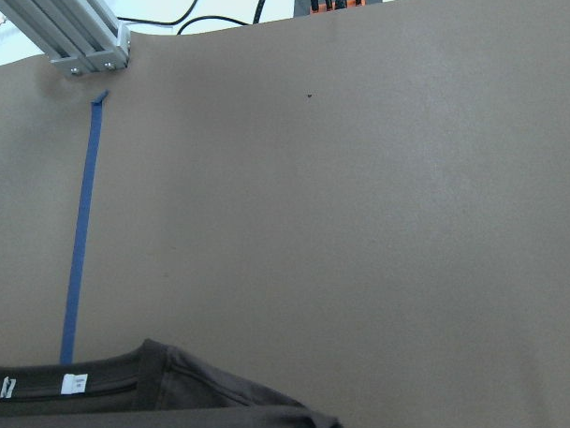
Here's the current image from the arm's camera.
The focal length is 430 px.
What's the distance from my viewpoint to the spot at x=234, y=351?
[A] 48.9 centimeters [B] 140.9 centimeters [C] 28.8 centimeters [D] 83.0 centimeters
C
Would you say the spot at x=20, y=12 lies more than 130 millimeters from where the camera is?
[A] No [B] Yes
B
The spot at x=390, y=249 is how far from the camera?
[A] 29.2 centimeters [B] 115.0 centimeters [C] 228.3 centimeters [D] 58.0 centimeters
A
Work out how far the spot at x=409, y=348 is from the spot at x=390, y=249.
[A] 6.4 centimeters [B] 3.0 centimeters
A
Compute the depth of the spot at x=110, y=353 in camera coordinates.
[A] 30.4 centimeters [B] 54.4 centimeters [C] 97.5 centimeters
A
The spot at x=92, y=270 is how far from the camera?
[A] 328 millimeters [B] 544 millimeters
A
